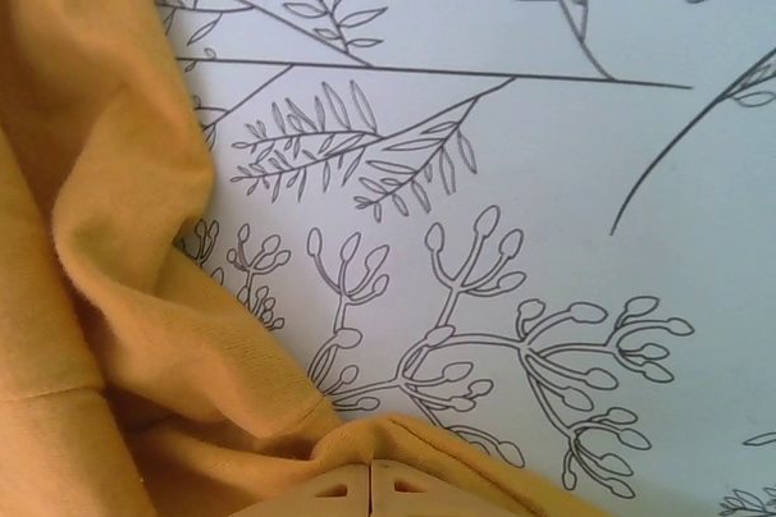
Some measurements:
- What 3D move, in the hand's own frame, puts the fingertips on the fabric at (131, 410)? Answer in centimetres. A rough figure will do.
- You'd move 5cm left, 1cm up and 2cm forward.
